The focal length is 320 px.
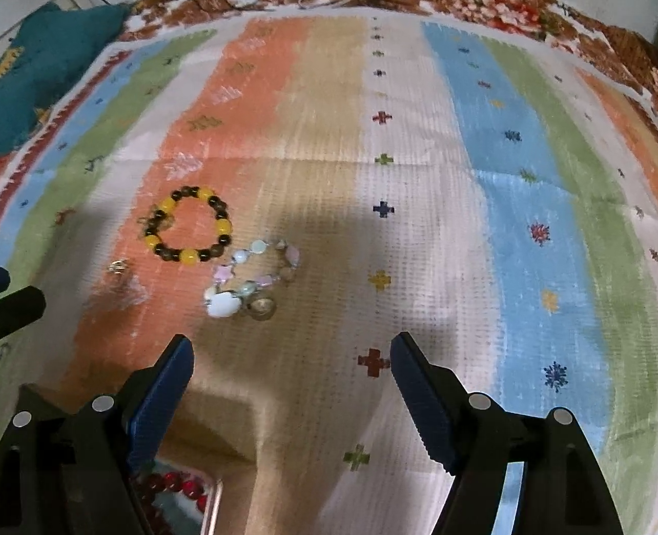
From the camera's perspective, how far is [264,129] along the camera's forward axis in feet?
0.97

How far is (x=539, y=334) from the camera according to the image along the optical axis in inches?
7.39

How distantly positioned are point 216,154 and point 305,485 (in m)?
0.29

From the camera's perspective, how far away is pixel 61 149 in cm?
32.5

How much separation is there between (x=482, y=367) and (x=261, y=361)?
14.2 cm

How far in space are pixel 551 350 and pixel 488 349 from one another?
57 mm

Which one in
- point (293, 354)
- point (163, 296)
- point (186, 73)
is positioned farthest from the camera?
point (186, 73)

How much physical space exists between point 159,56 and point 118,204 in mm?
395

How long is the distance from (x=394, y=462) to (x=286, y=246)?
0.16 meters

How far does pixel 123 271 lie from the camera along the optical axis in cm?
22.2

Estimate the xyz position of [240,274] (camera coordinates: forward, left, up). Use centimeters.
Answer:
(21.9, 6.3, -0.5)

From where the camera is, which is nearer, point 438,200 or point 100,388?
point 100,388

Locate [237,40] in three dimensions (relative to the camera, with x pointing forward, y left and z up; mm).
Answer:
(415, 145, 385)

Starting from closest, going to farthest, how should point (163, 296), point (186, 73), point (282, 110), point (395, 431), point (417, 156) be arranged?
point (395, 431) < point (163, 296) < point (417, 156) < point (282, 110) < point (186, 73)

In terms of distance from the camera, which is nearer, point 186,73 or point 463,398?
point 463,398

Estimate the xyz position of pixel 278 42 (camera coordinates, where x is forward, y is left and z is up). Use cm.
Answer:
(39.9, 7.0, 35.4)

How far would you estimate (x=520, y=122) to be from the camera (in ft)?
0.96

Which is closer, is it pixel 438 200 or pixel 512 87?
pixel 438 200

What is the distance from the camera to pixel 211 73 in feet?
1.21

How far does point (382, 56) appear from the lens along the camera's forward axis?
366mm

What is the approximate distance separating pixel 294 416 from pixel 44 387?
8.52 inches

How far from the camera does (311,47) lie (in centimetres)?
38.4

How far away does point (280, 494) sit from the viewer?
147 millimetres
